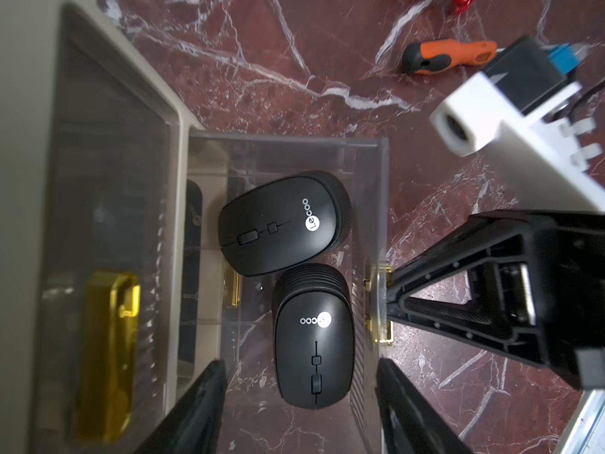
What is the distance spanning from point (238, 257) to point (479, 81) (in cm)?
16.8

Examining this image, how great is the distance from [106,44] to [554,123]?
193 mm

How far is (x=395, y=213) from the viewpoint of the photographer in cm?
29.2

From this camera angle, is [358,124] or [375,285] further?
[358,124]

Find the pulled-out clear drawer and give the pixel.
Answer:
(369, 176)

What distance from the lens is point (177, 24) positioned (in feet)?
0.982

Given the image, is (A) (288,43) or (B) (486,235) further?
(A) (288,43)

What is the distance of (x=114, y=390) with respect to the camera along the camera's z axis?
7.9cm

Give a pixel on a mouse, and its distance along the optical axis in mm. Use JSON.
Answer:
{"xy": [316, 338], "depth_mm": 172}

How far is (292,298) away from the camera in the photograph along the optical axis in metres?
0.172

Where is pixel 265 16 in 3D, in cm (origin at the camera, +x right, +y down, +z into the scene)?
(-4.4, -23.5, 30.0)

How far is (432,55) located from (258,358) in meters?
0.362

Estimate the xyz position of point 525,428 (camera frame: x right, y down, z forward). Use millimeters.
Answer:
(247, 208, 283)

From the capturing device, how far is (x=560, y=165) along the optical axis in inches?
4.54

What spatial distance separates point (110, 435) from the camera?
0.255ft

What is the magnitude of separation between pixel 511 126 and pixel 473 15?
0.281m

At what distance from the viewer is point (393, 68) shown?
299 millimetres

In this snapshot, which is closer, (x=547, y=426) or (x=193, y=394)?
(x=193, y=394)

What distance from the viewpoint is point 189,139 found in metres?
0.144
